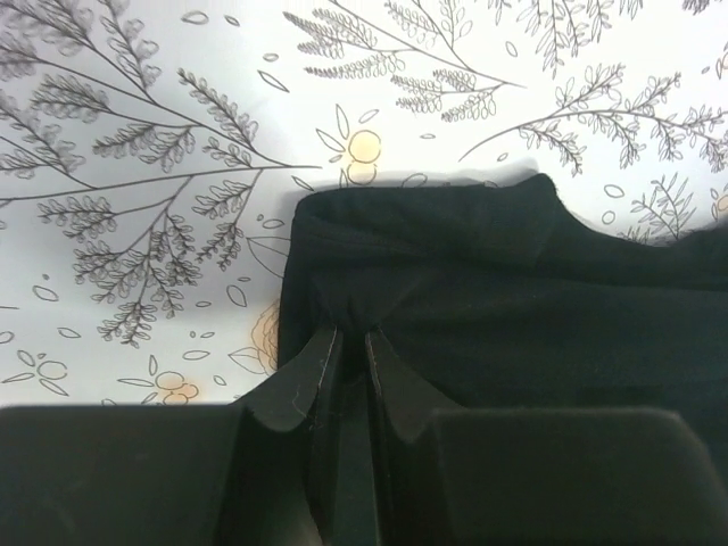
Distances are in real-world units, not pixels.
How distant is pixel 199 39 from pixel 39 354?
110 millimetres

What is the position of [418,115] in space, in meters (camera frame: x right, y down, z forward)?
(0.020, -0.050, 0.139)

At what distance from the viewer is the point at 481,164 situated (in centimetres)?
15.3

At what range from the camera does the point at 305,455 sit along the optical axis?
6.5 cm

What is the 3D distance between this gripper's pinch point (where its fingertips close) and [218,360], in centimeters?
5.1

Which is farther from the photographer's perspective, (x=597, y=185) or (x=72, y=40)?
(x=597, y=185)

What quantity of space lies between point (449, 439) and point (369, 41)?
120 mm

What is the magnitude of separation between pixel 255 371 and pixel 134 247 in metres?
0.06

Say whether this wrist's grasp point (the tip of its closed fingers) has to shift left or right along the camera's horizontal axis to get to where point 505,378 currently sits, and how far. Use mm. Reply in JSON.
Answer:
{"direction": "right", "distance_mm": 56}

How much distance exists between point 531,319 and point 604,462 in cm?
12.6

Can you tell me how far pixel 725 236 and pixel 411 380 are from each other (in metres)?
0.19

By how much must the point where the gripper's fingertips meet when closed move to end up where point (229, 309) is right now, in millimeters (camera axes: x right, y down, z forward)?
(-42, -7, 4)

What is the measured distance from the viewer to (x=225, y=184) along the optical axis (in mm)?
133

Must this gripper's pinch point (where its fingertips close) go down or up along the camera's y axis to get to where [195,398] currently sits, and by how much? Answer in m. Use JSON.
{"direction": "down", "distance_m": 0.028}

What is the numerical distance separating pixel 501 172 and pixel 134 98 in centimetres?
11.7

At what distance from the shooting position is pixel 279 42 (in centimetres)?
11.9

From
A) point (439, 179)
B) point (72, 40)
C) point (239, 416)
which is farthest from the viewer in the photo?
point (439, 179)

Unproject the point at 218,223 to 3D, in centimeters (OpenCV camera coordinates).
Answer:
(-4.2, -1.7, 13.8)

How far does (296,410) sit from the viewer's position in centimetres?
7.7

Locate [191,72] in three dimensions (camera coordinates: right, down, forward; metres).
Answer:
(-0.043, -0.054, 0.117)

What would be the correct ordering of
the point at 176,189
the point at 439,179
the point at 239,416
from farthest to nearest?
the point at 439,179, the point at 176,189, the point at 239,416

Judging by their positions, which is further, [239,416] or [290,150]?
[290,150]

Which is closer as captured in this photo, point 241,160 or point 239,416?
point 239,416

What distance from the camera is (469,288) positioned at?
14.2cm

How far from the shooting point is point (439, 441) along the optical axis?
0.116 feet

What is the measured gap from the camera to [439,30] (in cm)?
12.8

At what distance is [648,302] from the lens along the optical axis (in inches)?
6.45
